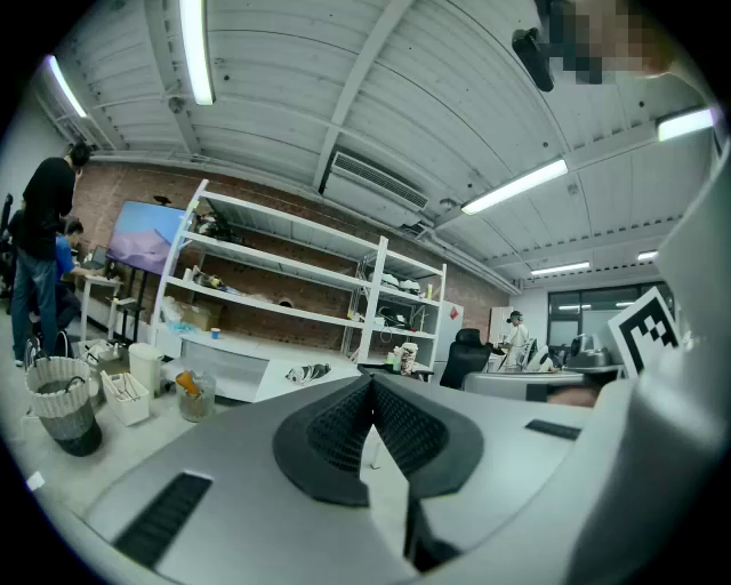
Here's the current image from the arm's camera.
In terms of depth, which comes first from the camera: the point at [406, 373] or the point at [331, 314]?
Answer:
The point at [406, 373]
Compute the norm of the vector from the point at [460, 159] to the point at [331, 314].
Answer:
2.40 metres
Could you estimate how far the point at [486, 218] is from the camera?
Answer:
2.31 metres
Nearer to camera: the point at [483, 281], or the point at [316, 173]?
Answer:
The point at [316, 173]
